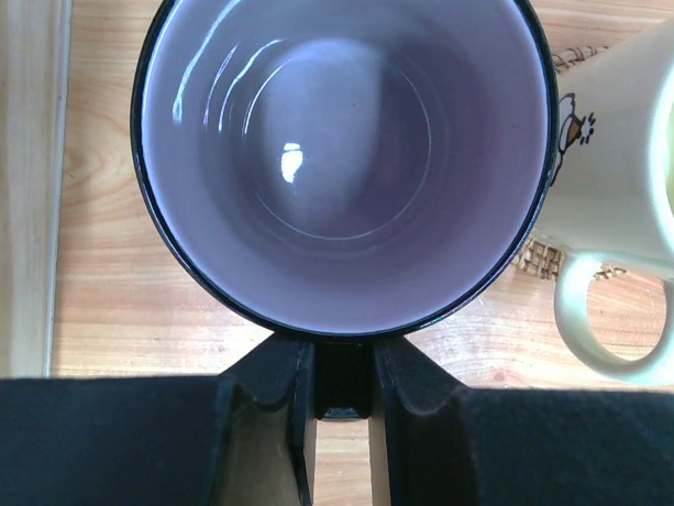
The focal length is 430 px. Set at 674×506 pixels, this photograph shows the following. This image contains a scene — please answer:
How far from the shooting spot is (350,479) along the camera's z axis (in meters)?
0.219

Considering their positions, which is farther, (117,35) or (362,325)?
(117,35)

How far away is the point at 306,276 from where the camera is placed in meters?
0.118

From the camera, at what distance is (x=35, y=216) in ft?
0.578

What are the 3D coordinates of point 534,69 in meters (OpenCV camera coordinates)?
(0.043, -0.040, 0.092)

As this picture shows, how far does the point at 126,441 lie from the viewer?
1.23 inches

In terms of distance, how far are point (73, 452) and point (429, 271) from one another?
0.090 m

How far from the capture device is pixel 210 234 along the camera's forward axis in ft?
0.345

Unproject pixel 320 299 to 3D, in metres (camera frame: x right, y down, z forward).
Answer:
(-0.004, 0.012, 0.108)

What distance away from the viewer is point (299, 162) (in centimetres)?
13.8

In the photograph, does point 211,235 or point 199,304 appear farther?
point 199,304

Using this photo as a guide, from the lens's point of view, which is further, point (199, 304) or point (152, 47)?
point (199, 304)

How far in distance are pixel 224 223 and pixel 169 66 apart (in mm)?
39

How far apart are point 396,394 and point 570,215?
0.104 meters

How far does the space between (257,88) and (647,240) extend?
0.382ft

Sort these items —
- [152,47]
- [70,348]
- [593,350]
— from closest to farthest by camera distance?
[152,47] < [593,350] < [70,348]

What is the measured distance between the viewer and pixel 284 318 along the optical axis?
0.097m

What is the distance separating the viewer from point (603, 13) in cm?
18.6

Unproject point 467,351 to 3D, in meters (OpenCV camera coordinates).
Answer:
(0.065, 0.049, 0.210)

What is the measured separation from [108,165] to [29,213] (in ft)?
0.120

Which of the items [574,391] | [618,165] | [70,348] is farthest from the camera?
[70,348]

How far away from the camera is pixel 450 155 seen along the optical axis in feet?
0.413
